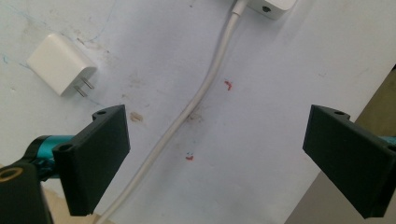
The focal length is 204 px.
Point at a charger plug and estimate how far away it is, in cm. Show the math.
Position in the image: (60, 69)
Endpoints: (45, 81), (78, 46)
Size in the image = √((78 - 45)² + (81 - 46)²) = 48 px
Actual size ≈ 5.1 cm
Depth = focal length × actual size / size in the image = 204 × 5.1 / 48 = 21.7 cm
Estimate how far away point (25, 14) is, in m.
0.228
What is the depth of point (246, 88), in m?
0.228
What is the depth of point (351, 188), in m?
0.074
